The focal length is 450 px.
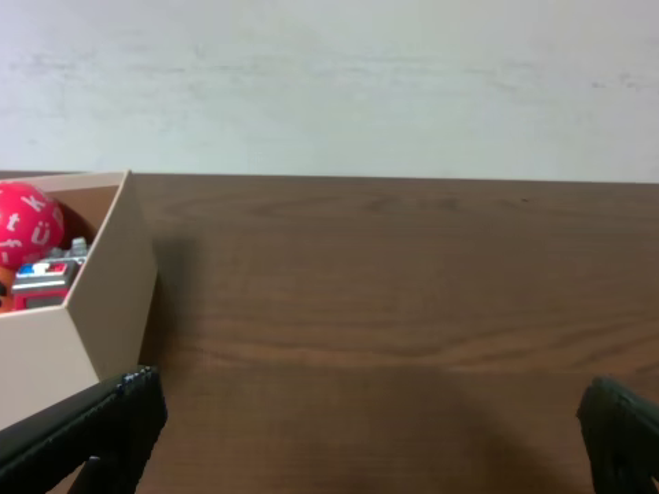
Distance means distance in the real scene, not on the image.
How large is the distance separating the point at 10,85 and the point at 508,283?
0.647 m

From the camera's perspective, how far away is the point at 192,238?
19.20 inches

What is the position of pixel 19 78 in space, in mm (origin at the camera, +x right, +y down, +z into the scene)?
(-387, -212, 590)

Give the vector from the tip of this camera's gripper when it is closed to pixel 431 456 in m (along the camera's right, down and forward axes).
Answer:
(0.053, 0.089, 0.164)

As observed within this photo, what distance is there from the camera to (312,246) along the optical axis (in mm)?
466

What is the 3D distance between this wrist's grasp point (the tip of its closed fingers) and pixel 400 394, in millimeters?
219

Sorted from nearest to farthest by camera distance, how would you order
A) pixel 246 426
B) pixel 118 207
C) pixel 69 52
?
pixel 246 426
pixel 118 207
pixel 69 52

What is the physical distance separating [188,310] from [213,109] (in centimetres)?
30.8

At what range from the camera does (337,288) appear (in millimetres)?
402

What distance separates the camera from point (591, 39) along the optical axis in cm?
49.3

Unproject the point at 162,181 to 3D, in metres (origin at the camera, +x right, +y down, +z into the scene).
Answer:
(-0.220, -0.087, 0.614)

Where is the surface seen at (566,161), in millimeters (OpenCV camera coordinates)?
(321, -116, 574)

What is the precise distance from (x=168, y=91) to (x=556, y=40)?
18.83 inches

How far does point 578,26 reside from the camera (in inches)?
19.21

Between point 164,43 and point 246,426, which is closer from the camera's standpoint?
point 246,426

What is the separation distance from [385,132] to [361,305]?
28.5 cm

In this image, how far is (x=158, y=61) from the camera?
56.0cm

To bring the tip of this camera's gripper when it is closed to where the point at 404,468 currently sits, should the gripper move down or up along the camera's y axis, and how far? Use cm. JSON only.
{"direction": "down", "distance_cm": 9.4}

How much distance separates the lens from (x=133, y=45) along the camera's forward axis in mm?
553

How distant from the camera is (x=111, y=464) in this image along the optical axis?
0.085m

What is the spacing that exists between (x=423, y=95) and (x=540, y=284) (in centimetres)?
28.2

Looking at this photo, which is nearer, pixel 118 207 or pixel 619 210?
pixel 118 207

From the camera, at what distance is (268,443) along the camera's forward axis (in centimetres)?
27.3

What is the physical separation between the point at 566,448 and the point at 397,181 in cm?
40.4

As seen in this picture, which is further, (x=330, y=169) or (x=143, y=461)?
(x=330, y=169)

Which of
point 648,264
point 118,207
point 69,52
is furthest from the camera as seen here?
point 69,52

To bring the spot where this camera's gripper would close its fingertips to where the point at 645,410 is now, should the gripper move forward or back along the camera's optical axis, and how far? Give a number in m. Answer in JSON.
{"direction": "back", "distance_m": 0.024}
